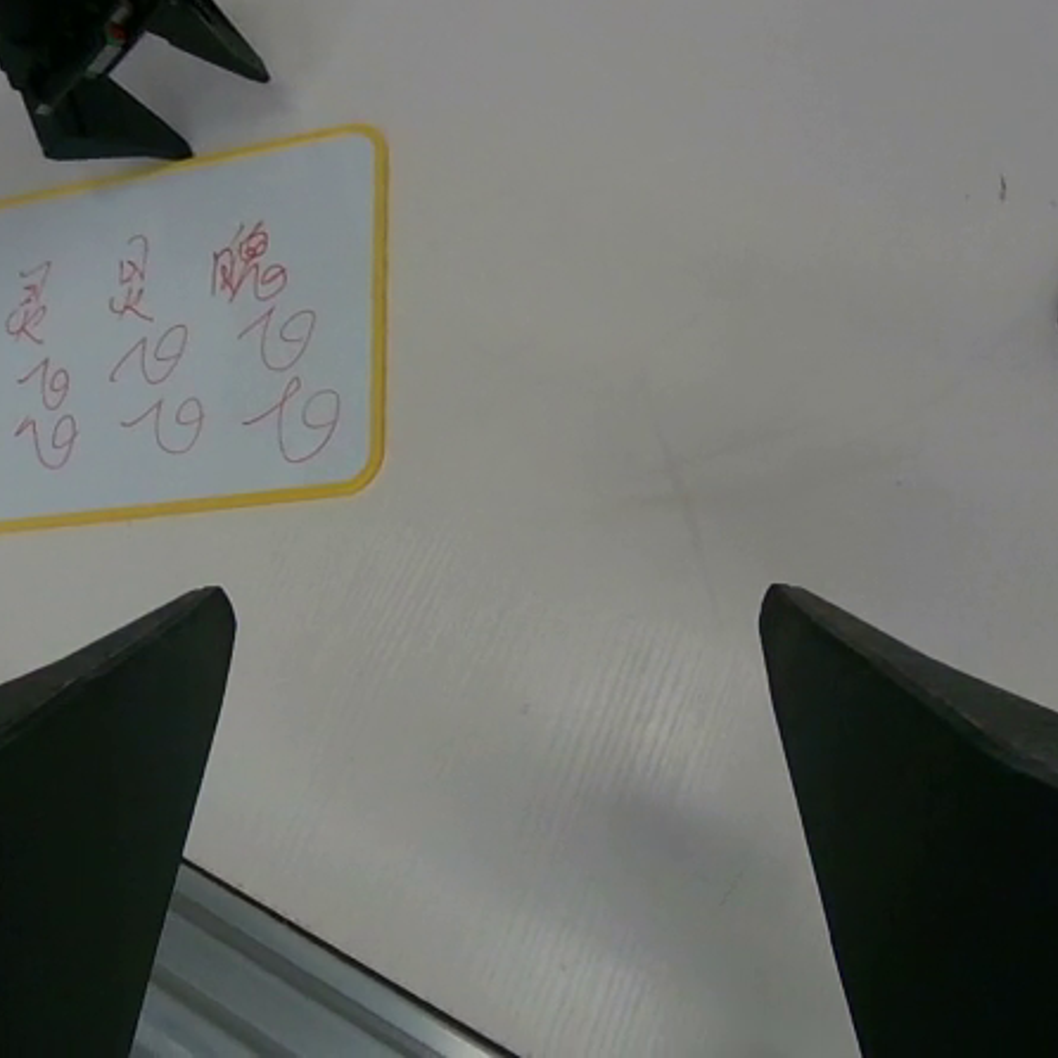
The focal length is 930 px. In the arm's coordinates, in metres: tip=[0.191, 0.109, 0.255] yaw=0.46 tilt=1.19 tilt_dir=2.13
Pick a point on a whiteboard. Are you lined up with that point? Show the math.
Whiteboard: pixel (153, 345)
Where the gripper would land if lowered straight down: (653, 716)
Error right in the image ≈ -0.260 m
Error up in the image ≈ 0.203 m
Image right, in the arm's axes = (cos(yaw), sin(yaw)) = (cos(0.46), sin(0.46)) = (0.896, 0.444)
Image up, in the arm's axes = (-sin(yaw), cos(yaw)) = (-0.444, 0.896)
Move = error right × image right + error up × image up = -0.260 × (0.896, 0.444) + 0.203 × (-0.444, 0.896) = (-0.323, 0.066) m
Goal = tip + move = (0.191, 0.109) + (-0.323, 0.066) = (-0.132, 0.175) m
Distance to move = √((-0.323)² + 0.066²) = 0.330 m
Lined up (within 0.02 m)? 0.330 ≥ 0.02, so no
